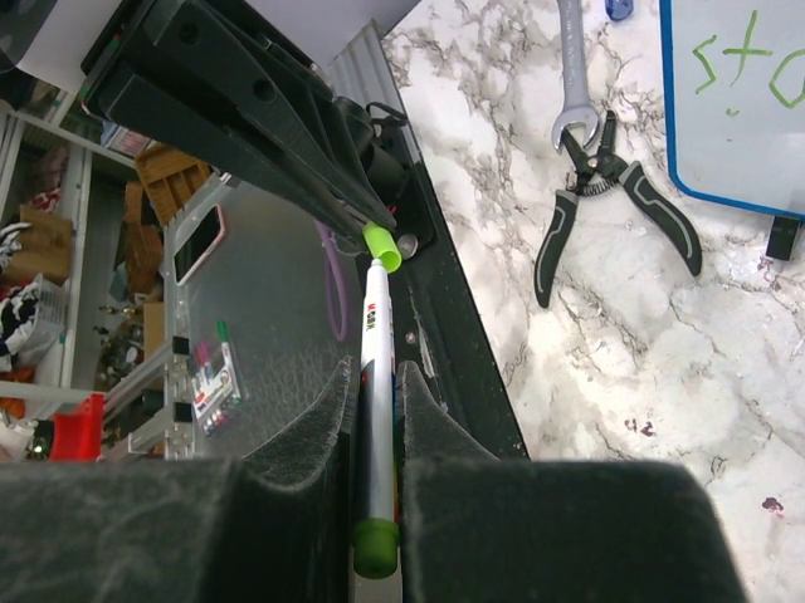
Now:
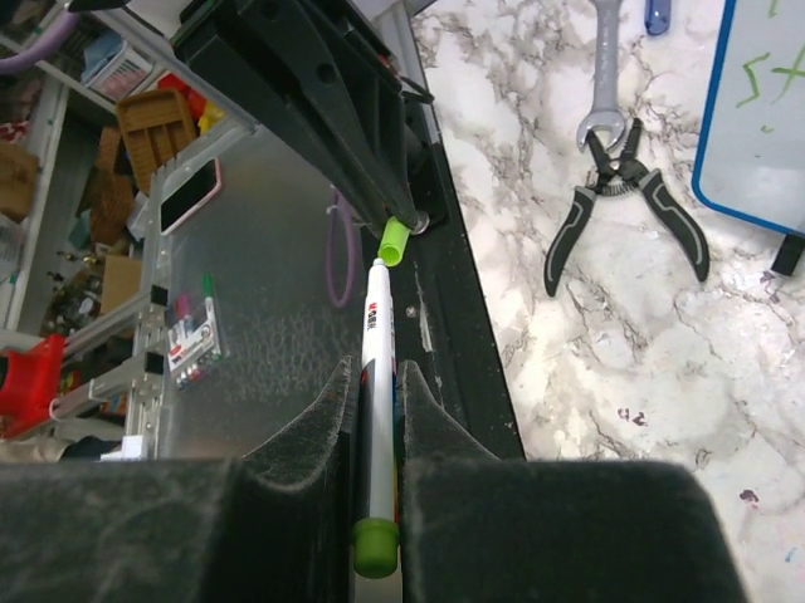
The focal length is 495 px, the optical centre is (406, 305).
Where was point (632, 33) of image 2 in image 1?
[595, 22]
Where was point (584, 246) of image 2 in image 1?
[572, 252]
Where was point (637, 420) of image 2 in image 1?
[645, 430]
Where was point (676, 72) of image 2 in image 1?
[645, 56]
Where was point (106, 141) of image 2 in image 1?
[130, 195]
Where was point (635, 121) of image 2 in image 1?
[609, 113]
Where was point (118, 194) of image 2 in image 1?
[148, 244]
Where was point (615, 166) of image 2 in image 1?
[593, 164]
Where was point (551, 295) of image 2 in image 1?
[544, 306]
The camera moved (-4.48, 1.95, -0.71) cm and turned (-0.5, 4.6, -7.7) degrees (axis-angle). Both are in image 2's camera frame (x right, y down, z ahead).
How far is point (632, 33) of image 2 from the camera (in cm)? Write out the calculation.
Match in image 1: (595, 22)
Lens distortion: small
Corrected for the turn = (595, 22) rotated by (0.5, -4.6, 7.7) degrees = (587, 49)
Shift in x = 587 - 632 = -45 px
Pixels from centre = 587 - 406 = 181 px
Depth = (focal length * move right - pixels from centre * move ahead) / shift = (495 * (-4.48) - 181 * (-0.71)) / (-45) = (-2217.6 - (-128.51)) / (-45) = -2089.09 / (-45) = 46.4 cm
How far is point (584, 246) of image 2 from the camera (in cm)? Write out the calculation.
Match in image 1: (572, 252)
Lens distortion: small
Corrected for the turn = (572, 252) rotated by (0.5, -4.6, 7.7) degrees = (535, 269)
Shift in x = 535 - 584 = -49 px
Pixels from centre = 535 - 406 = 129 px
Depth = (focal length * move right - pixels from centre * move ahead) / shift = (495 * (-4.48) - 129 * (-0.71)) / (-49) = (-2217.6 - (-91.59)) / (-49) = -2126.01 / (-49) = 43.4 cm
